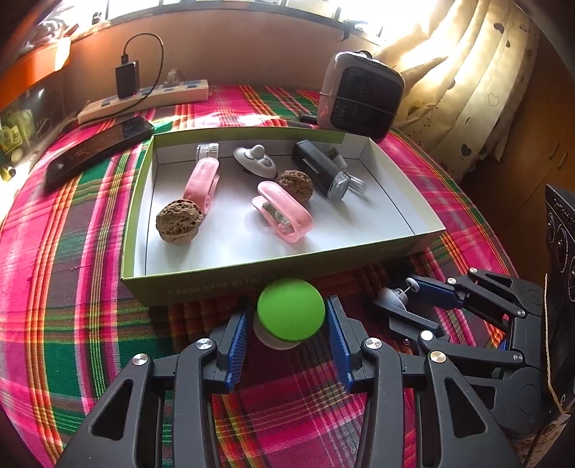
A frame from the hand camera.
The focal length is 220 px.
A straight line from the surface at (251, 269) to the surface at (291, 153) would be 16.2cm long.
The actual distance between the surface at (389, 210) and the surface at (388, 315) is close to 12.7cm.
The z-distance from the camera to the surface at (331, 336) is 9.8cm.
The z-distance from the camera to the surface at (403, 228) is 20.1cm.
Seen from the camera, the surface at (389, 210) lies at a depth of 21.1cm.
